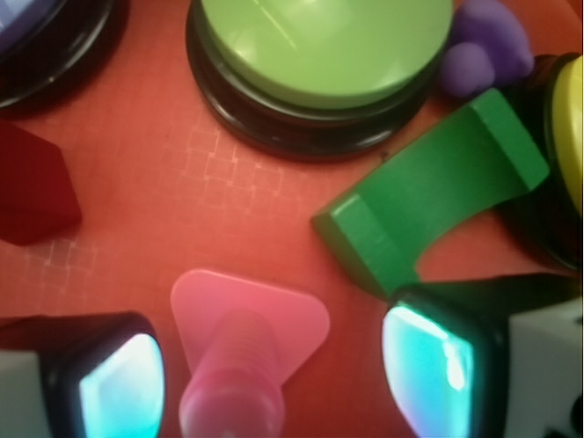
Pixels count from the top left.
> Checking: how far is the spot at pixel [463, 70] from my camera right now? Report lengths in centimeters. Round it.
About 9 cm
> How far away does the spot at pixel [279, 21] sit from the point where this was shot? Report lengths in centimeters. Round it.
About 8 cm
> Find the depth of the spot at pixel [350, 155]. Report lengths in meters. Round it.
About 0.10 m
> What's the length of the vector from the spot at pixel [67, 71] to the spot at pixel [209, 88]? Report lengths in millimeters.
About 50 mm
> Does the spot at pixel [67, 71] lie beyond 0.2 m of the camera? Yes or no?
No
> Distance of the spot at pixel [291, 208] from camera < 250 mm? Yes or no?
Yes
